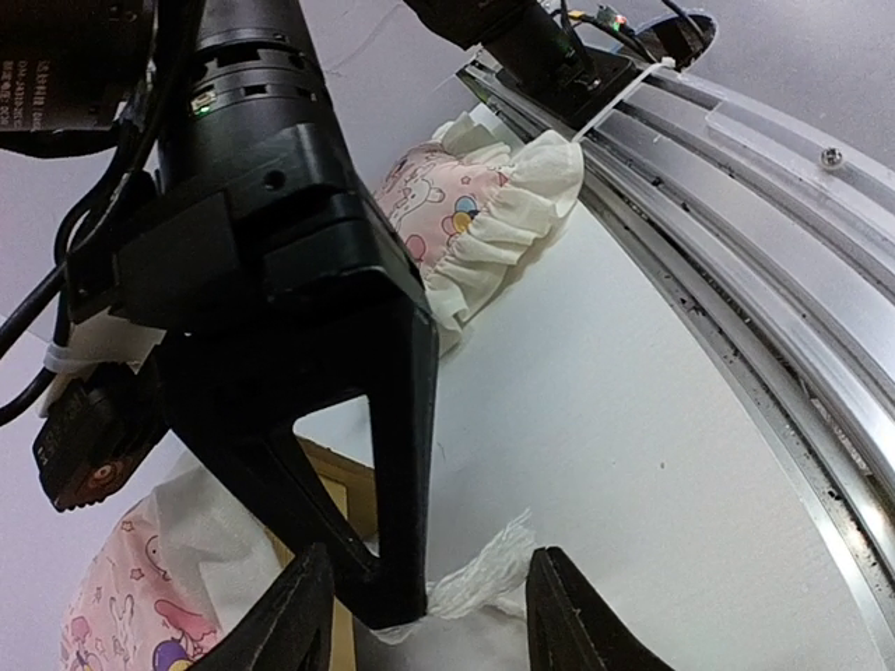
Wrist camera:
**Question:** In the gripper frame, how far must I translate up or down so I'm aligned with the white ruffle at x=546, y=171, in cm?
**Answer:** 5.5 up

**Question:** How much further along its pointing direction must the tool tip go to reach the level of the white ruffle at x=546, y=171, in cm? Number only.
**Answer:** 23.9

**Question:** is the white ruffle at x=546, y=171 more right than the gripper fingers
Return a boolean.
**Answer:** True

